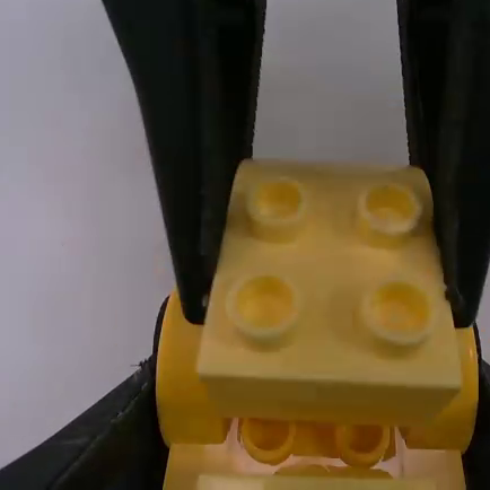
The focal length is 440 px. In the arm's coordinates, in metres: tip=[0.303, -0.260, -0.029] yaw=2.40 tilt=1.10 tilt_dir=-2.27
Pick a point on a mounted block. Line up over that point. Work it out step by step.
Mounted block: pixel (329, 326)
Spot straight below the gripper: (310, 383)
Gap right in the image ≈ 0.006 m
Gap up in the image ≈ -0.005 m, ignoring height (the point only appears above the landing spot because of the viewpoint)
Image right, in the arm's axes = (cos(yaw), sin(yaw)) = (cos(2.40), sin(2.40)) = (-0.737, 0.675)
Image up, in the arm's axes = (-sin(yaw), cos(yaw)) = (-0.675, -0.737)
Move = gap right * image right + gap up * image up = 0.006 * (-0.737, 0.675) + (-0.005) * (-0.675, -0.737) = (-0.001, 0.008) m
Target = tip + move = (0.303, -0.260) + (-0.001, 0.008) = (0.302, -0.252) m
Distance to move = sqrt((-0.001)^2 + 0.008^2) = 0.008 m
Lined up to begin with (within 0.02 m)? 0.008 < 0.02, so yes
